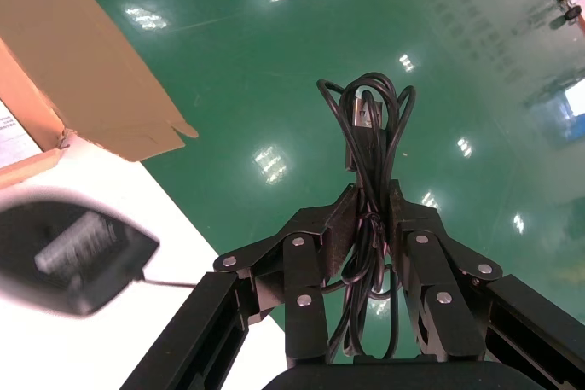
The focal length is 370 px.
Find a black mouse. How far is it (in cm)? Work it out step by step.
Position in the image: (66, 255)
Edges: (44, 306), (81, 205)
Size in the image = √((81 - 44)² + (306 - 205)²) = 108 px
Actual size ≈ 10.1 cm
Depth = focal length · actual size / size in the image = 370 · 10.1 / 108 = 34.6 cm
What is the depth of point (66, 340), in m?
0.340
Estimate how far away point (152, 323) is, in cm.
39.2
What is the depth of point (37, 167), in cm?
36.0
